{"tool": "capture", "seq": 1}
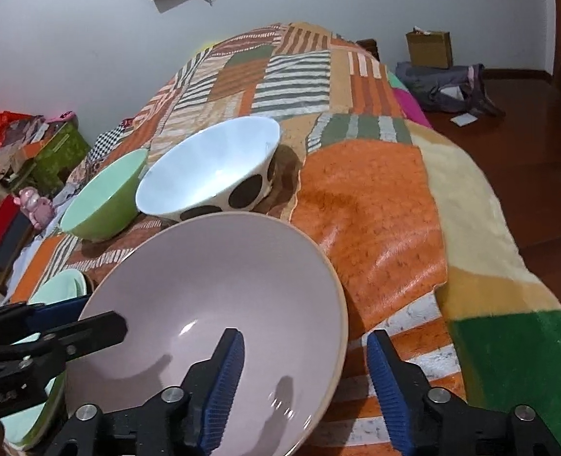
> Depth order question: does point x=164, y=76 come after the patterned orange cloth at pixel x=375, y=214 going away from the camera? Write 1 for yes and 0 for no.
1
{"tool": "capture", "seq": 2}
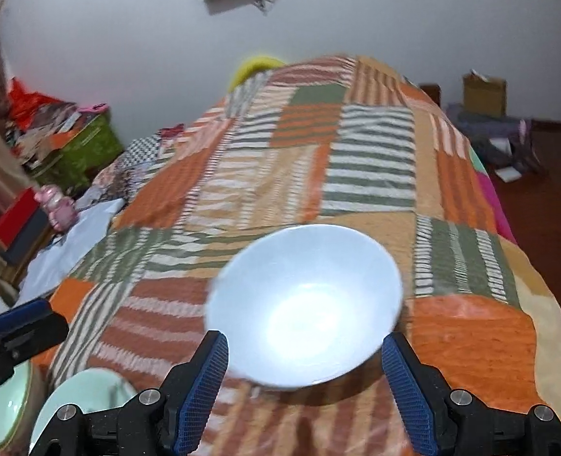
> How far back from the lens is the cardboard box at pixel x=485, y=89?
1001 mm
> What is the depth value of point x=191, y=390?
75 mm
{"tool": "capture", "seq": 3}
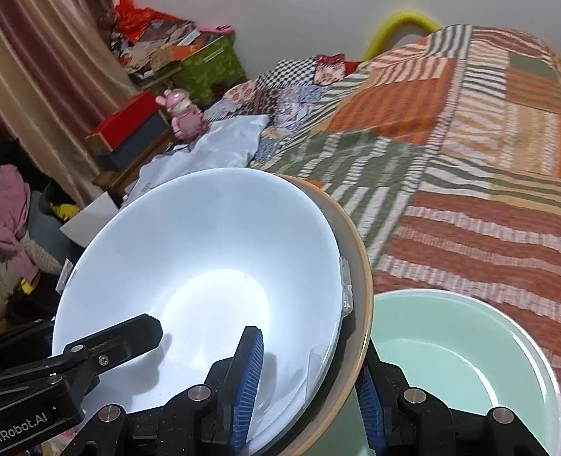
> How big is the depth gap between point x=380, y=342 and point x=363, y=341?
95 mm
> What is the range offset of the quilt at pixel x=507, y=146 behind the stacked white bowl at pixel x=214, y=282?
149 mm
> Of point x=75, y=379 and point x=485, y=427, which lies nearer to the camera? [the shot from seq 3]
point x=485, y=427
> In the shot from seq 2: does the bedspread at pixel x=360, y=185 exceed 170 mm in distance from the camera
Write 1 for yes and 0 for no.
1
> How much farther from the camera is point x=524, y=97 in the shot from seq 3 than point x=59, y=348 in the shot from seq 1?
232 mm
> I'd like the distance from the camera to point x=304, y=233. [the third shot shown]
122 mm
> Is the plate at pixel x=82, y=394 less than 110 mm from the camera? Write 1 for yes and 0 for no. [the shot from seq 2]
0
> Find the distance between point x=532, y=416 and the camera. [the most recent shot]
96 mm
